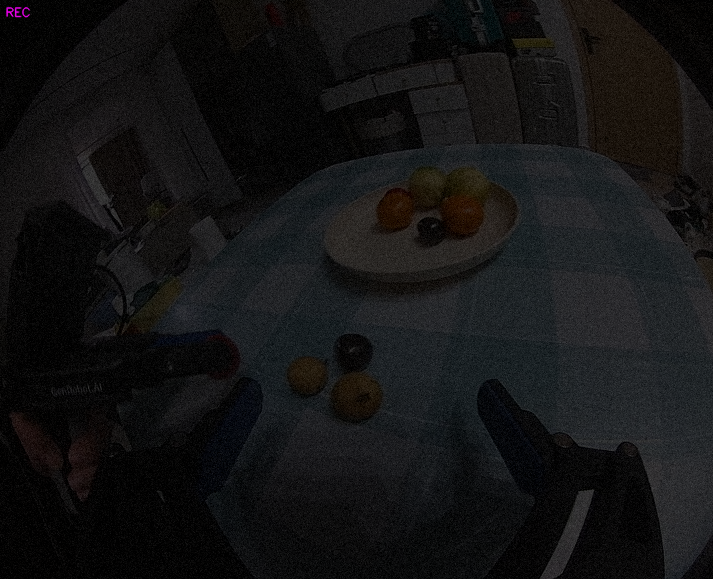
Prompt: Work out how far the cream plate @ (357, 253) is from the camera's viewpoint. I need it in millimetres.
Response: 272 mm.

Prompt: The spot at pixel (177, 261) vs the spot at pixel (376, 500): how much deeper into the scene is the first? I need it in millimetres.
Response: 696 mm.

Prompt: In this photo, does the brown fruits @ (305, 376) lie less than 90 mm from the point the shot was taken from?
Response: No.

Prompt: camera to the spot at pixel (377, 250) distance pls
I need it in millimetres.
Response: 268 mm.

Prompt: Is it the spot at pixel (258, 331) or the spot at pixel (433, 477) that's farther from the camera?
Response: The spot at pixel (258, 331).

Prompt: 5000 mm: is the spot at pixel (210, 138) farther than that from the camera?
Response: No.

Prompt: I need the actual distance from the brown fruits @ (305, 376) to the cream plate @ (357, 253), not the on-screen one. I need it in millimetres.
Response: 150 mm.

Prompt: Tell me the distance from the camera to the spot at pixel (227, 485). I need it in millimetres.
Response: 138 mm.

